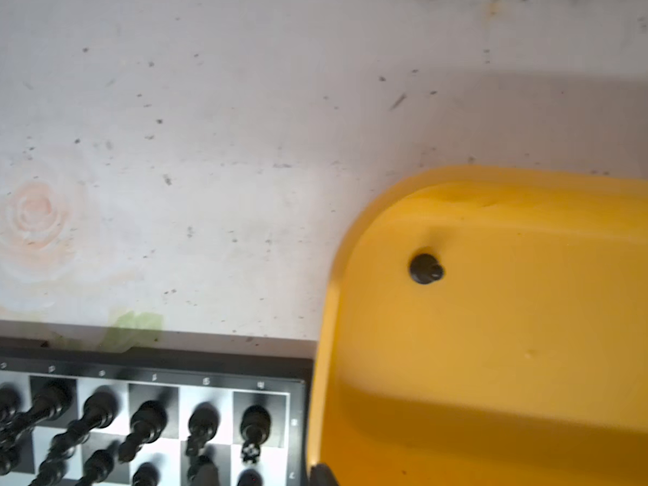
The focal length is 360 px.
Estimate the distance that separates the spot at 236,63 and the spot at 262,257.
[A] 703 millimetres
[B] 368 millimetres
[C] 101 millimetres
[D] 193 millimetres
C
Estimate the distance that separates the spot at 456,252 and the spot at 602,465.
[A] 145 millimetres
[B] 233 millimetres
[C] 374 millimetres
A
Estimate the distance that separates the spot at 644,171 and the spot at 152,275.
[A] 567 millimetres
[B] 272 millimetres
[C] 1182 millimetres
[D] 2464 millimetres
B
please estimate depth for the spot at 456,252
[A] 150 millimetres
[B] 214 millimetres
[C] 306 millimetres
B
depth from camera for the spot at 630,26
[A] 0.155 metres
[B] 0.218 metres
B
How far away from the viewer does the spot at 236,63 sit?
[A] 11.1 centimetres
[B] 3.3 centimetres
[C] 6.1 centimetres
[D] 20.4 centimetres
D
